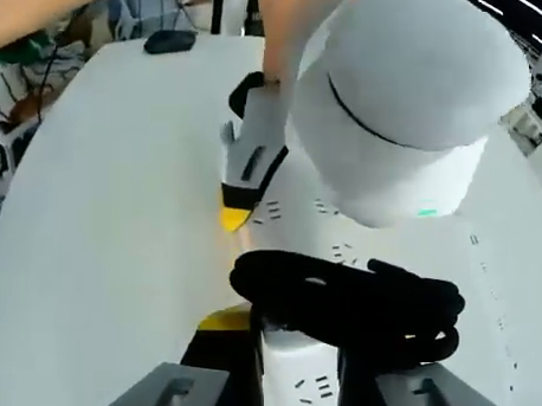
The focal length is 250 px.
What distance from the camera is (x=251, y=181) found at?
147 millimetres

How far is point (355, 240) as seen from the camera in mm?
215

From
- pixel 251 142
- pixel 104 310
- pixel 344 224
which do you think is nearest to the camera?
pixel 251 142

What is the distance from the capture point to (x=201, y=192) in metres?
0.23

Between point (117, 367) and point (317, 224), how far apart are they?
0.20m

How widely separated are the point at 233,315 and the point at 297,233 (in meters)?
0.11

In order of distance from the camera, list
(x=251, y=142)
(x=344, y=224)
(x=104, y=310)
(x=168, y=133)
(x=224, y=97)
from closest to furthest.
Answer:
(x=251, y=142), (x=104, y=310), (x=344, y=224), (x=168, y=133), (x=224, y=97)

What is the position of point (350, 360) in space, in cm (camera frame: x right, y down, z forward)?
(2.4, 5.2, 6.7)

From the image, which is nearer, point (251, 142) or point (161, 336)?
point (251, 142)

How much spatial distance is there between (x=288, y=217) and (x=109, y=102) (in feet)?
0.96

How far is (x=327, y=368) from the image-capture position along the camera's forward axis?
0.14 metres

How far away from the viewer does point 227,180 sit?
0.475ft

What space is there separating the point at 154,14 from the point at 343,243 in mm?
1171

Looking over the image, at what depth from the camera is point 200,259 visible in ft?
0.64

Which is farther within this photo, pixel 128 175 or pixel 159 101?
pixel 159 101

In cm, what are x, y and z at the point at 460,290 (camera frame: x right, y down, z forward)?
(21.0, 10.1, 20.9)

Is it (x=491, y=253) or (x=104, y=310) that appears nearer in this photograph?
(x=104, y=310)

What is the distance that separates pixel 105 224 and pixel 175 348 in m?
0.12

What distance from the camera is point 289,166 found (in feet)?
0.74

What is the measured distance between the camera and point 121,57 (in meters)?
0.35

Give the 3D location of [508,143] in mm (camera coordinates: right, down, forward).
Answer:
(705, -181, 483)

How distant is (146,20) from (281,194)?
1.15 metres

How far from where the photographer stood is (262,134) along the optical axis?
124mm
